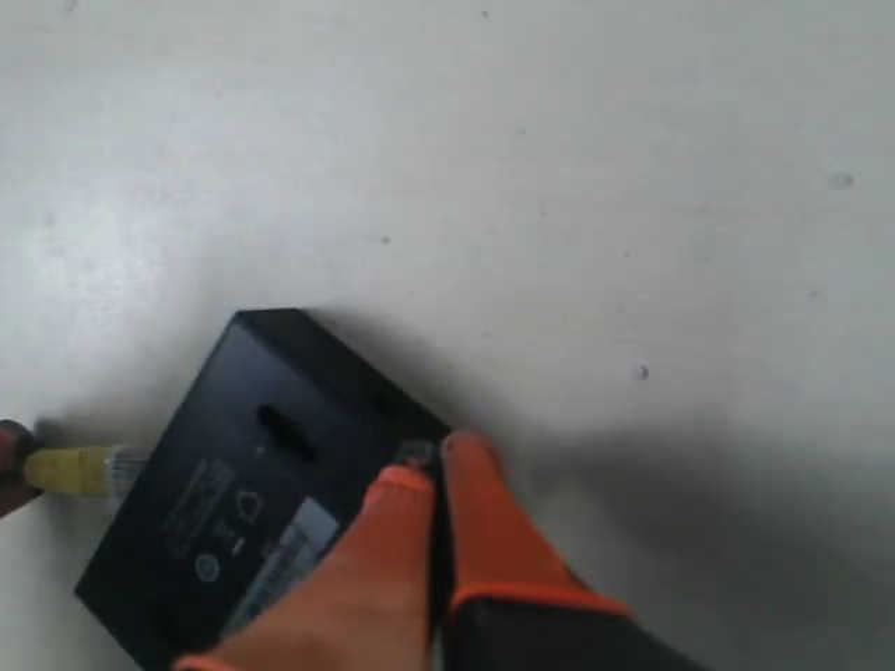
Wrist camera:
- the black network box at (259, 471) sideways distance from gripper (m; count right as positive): -0.04
